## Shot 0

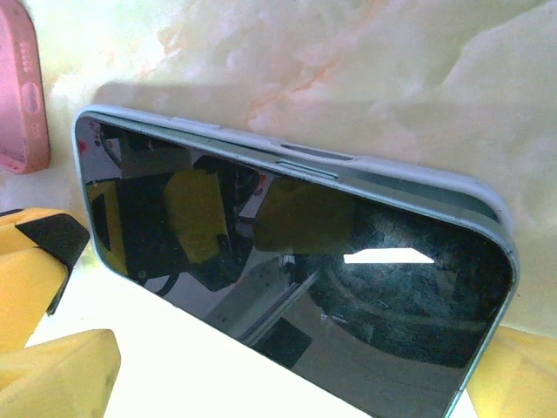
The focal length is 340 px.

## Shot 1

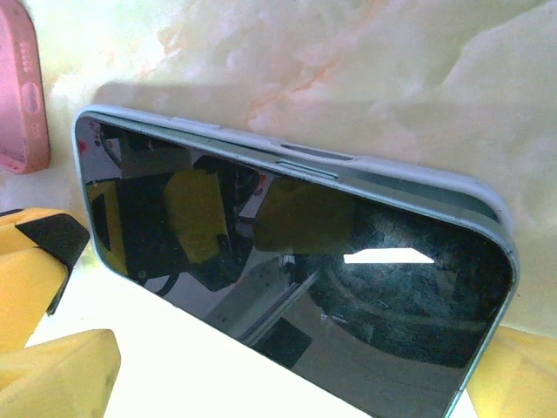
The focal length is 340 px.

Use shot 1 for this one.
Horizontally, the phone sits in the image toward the right.
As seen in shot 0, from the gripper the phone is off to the right.
